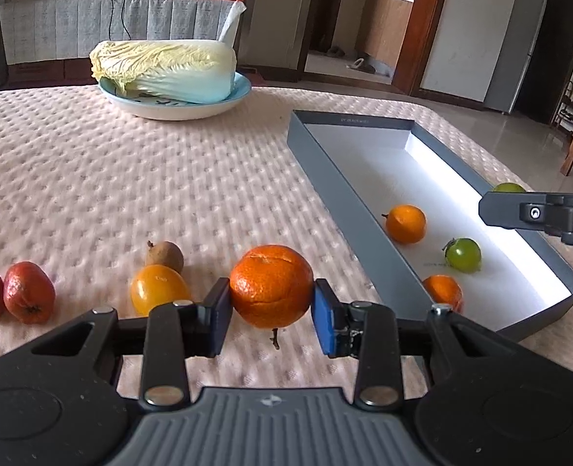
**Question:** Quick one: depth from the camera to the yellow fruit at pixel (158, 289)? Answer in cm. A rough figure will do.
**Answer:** 19 cm.

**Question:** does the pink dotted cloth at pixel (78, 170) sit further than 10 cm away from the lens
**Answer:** Yes.

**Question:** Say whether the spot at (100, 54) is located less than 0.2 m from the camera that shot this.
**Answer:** No.

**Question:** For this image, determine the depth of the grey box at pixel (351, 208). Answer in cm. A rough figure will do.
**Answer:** 28 cm.

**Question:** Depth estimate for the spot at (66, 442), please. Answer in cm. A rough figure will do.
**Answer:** 4 cm.

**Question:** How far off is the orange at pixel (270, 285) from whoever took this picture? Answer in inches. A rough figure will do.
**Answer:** 6 in.

